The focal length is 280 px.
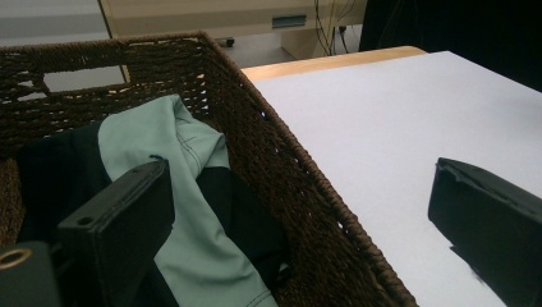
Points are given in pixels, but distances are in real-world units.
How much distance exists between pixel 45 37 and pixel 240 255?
4.633 ft

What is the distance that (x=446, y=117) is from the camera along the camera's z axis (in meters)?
0.43

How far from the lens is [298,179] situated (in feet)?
0.57

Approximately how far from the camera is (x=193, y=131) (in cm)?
23.6

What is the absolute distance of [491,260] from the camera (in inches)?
2.82

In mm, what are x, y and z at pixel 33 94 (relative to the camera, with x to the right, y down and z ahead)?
(-250, -63, 289)

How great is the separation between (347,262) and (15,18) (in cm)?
148.2

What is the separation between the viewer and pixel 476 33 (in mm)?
1020

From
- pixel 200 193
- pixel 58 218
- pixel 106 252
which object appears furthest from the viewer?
pixel 58 218

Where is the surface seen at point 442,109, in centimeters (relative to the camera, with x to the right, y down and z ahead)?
(28.0, -7.2, 45.1)

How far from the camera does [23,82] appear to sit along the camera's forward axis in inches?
11.00

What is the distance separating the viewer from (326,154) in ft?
1.16

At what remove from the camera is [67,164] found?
22.3 cm

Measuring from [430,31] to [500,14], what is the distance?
27.9 centimetres

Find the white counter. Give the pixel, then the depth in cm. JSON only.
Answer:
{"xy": [395, 128], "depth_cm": 40.3}

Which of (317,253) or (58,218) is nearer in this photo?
(317,253)

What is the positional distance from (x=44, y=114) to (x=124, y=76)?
1203 mm

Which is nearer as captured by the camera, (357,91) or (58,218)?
(58,218)
